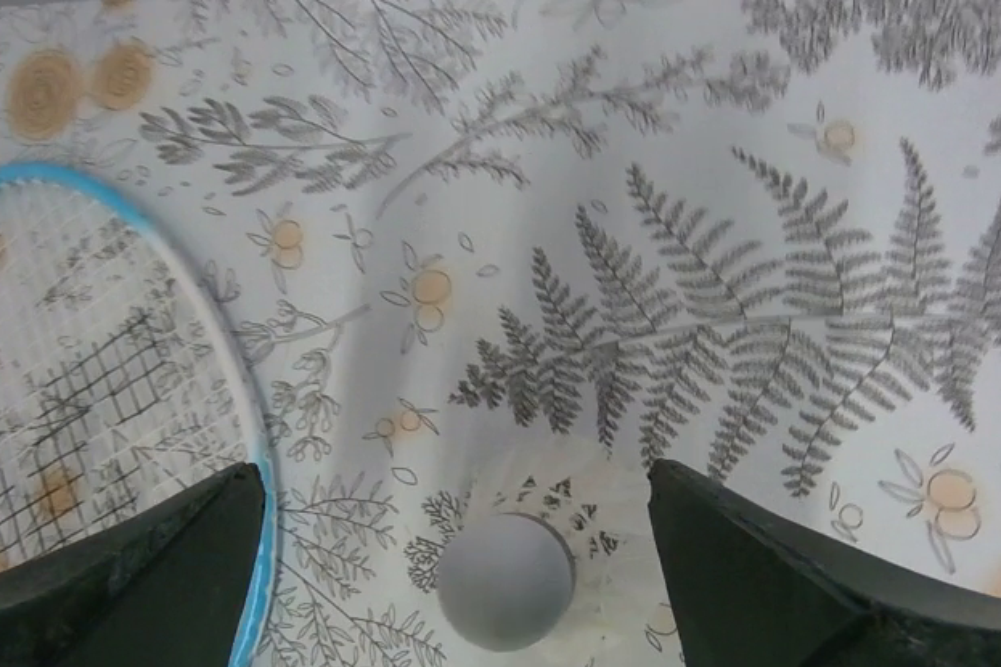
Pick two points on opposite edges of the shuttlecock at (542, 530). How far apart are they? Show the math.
True span ~ 6.4 cm
Edge pixels: (529, 444), (562, 662)
Span in the image = sqrt((562 - 529)**2 + (662 - 444)**2) = 220 px
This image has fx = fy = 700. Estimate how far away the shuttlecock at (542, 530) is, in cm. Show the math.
Depth = focal length * true span / span in the image = 700 * 6.4 / 220 = 20.4 cm
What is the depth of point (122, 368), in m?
0.257
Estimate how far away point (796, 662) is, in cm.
8.5
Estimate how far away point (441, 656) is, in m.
0.214
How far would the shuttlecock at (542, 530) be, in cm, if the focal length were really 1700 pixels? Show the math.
Depth = focal length * true span / span in the image = 1700 * 6.4 / 220 = 49.5 cm
